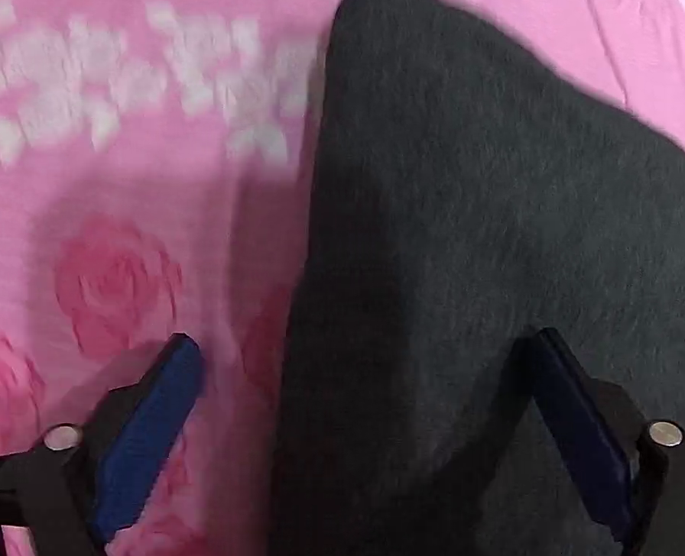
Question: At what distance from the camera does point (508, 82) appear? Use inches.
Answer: 5 in

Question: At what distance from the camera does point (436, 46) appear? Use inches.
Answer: 5 in

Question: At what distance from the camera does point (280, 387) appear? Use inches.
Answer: 5 in

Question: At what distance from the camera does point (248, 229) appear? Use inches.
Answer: 5 in

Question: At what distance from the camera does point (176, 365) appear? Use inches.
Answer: 4 in

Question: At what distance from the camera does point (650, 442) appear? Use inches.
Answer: 3 in

